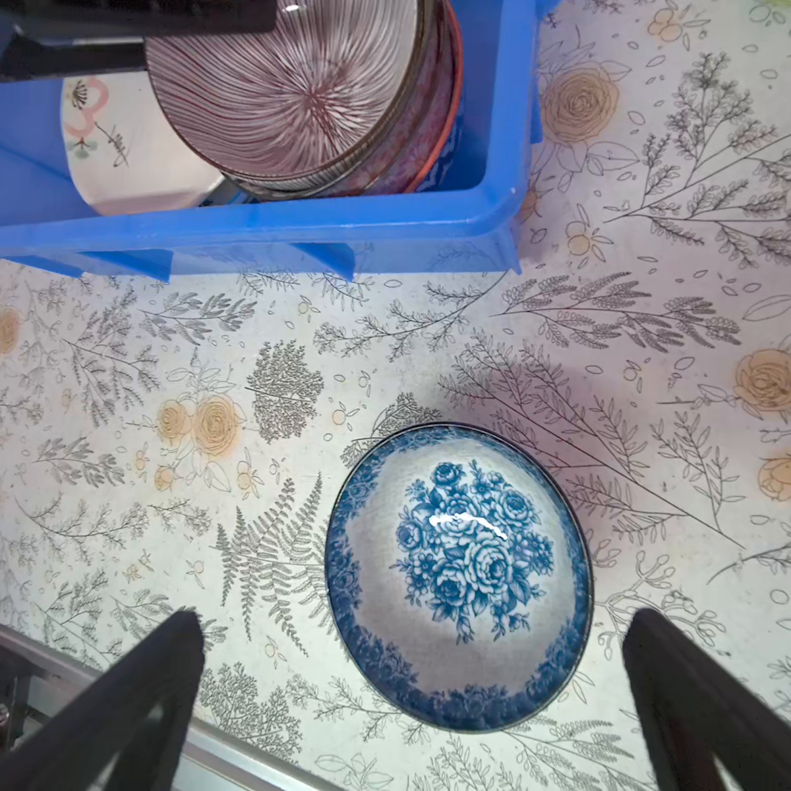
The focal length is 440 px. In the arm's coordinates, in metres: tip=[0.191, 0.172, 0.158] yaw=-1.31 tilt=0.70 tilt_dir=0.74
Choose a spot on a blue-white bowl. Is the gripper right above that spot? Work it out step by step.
Blue-white bowl: pixel (459, 578)
Going straight down, the gripper lands at: (509, 531)
Error right in the image ≈ -0.026 m
Error up in the image ≈ -0.024 m
Image right, in the arm's axes = (cos(yaw), sin(yaw)) = (cos(-1.31), sin(-1.31)) = (0.258, -0.966)
Image up, in the arm's axes = (-sin(yaw), cos(yaw)) = (0.966, 0.258)
Move = error right · image right + error up · image up = -0.026 · (0.258, -0.966) + (-0.024) · (0.966, 0.258) = (-0.030, 0.019) m
New position = tip + move = (0.191, 0.172) + (-0.030, 0.019) = (0.161, 0.191) m
Distance to move = √((-0.030)² + 0.019²) = 0.036 m
Lined up (within 0.02 m)? 0.036 ≥ 0.02, so no
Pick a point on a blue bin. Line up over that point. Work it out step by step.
Blue bin: pixel (10, 209)
Going straight down, the gripper lands at: (509, 531)
Error right in the image ≈ -0.322 m
Error up in the image ≈ 0.191 m
Image right, in the arm's axes = (cos(yaw), sin(yaw)) = (cos(-1.31), sin(-1.31)) = (0.258, -0.966)
Image up, in the arm's axes = (-sin(yaw), cos(yaw)) = (0.966, 0.258)
Move = error right · image right + error up · image up = -0.322 · (0.258, -0.966) + 0.191 · (0.966, 0.258) = (0.101, 0.360) m
New position = tip + move = (0.191, 0.172) + (0.101, 0.360) = (0.292, 0.532) m
Distance to move = √(0.101² + 0.360²) = 0.374 m
Lined up before moving (within 0.02 m)? 0.374 ≥ 0.02, so no
